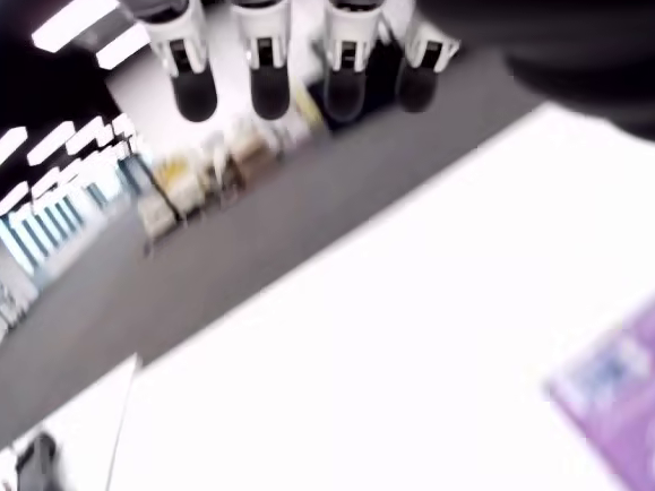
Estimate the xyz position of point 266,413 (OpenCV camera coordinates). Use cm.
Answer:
(-5.1, 14.0, 37.5)

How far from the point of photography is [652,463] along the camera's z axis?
0.10 meters

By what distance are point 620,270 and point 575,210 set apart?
107 mm

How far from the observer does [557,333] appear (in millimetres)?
268

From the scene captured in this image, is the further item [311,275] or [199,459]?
[311,275]

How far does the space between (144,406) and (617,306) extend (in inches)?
19.88

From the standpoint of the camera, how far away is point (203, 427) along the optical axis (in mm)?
407

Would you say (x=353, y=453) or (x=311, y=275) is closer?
(x=353, y=453)

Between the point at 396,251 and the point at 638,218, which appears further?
the point at 396,251

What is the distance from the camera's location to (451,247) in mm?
444

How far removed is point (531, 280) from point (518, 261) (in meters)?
0.03

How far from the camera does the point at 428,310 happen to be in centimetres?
37.9

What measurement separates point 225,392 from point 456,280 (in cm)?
24.4

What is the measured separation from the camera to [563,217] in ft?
1.22

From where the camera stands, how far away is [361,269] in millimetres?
515

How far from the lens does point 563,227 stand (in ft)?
1.18

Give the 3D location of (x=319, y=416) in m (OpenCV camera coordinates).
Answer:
(-0.006, 0.127, 0.334)

